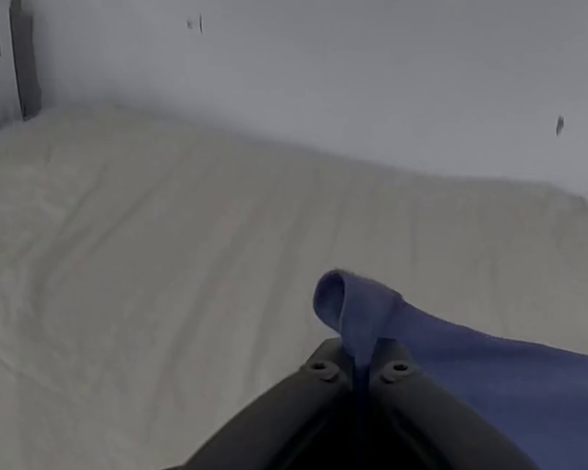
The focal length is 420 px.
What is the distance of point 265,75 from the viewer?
99.3 cm

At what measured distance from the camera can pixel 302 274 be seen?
0.666 meters

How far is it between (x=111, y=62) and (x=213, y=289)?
33.25 inches

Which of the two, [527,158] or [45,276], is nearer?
[45,276]

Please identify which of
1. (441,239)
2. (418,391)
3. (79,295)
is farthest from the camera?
(441,239)

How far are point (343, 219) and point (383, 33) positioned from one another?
1.478 ft

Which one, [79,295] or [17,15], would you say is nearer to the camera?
[79,295]

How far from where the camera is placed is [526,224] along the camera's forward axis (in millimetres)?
810

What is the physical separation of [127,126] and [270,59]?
0.413 metres

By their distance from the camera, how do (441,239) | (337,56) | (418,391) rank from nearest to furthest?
1. (418,391)
2. (441,239)
3. (337,56)

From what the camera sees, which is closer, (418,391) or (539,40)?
(418,391)

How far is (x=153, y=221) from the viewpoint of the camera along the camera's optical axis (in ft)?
2.414

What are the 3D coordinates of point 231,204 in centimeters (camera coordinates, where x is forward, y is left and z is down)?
(80.2, 12.2, -5.6)

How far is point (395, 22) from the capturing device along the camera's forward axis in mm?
838

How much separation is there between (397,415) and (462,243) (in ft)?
2.429

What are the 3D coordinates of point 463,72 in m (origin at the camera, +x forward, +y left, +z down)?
(0.866, -0.396, -0.379)

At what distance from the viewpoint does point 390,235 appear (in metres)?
0.765

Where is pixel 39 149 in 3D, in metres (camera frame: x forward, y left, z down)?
(0.887, 0.623, -0.178)

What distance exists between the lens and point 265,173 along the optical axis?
0.907 meters

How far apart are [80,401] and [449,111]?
94.6 cm

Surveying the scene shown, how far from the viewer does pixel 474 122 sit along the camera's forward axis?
3.050 ft

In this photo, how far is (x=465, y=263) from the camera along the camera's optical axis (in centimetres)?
70.6

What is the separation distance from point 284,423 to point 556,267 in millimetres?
798
